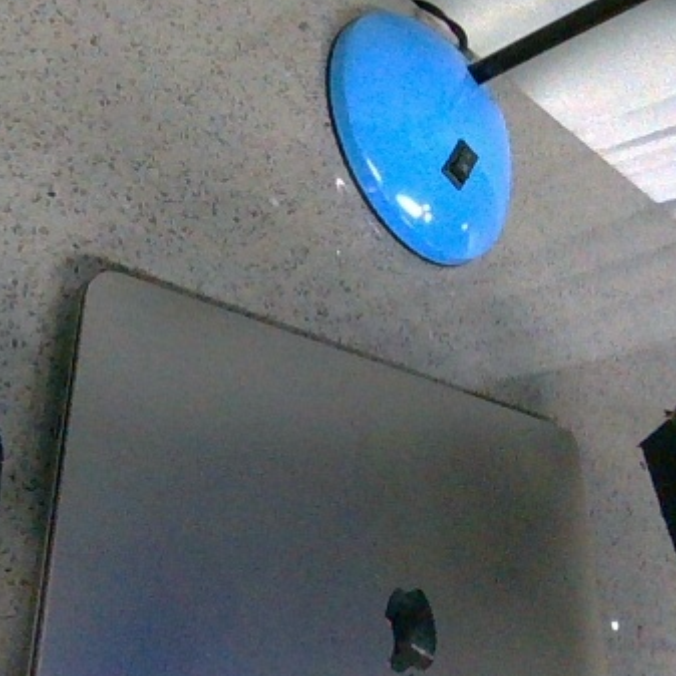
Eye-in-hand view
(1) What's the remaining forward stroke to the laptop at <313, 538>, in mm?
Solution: 116
